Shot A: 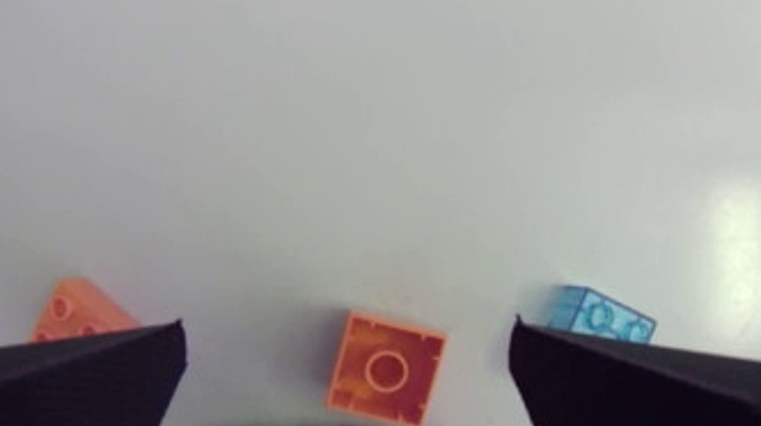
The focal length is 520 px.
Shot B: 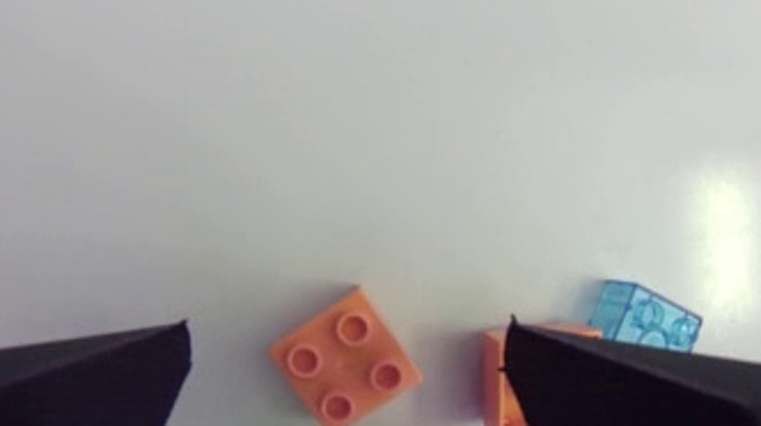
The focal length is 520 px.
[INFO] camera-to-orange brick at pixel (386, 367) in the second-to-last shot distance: 16.2 cm
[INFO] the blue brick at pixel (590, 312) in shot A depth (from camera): 15.2 cm
